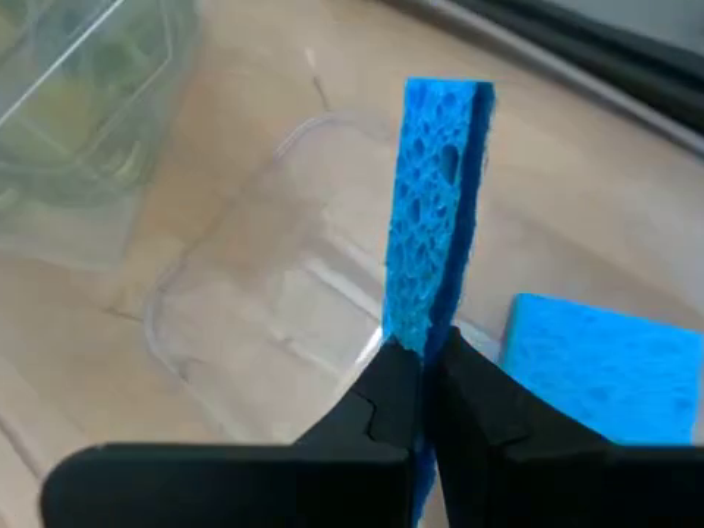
Ranking the surface at <308, 131> and the surface at <693, 299> by depth, the farther comes out as the surface at <308, 131>.
A straight line from the bin floor at <294, 279> to the surface at <693, 299> would be 16.0 centimetres long.
The camera depth at the bin floor at <294, 279> is 21.2 centimetres.
Taking depth into account, the surface at <203, 418> and the surface at <308, 131> are 14.0 centimetres apart.
The z-distance from the camera to the surface at <323, 145> is 22.9 centimetres.
From the lens, the surface at <329, 172> is about 22.4 centimetres away.
The distance between the lens and the surface at <625, 238> is 18.6 centimetres.
Seen from the camera, the surface at <203, 418> lies at a depth of 20.3 centimetres.
